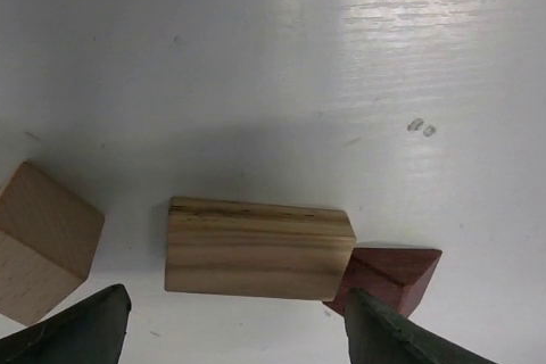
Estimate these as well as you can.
(1) If only the right half of the picture were blacked out, would the dark red block at pixel x=396, y=275 be mostly blacked out too?
Solution: yes
(2) Turn this picture upside down. Is the dark red block at pixel x=396, y=275 then on the left or right of the tan cube at pixel x=25, y=253?
Solution: left
(3) After a quarter turn to the right, which edge would the tan cube at pixel x=25, y=253 be closer to, the top or bottom?
Solution: top
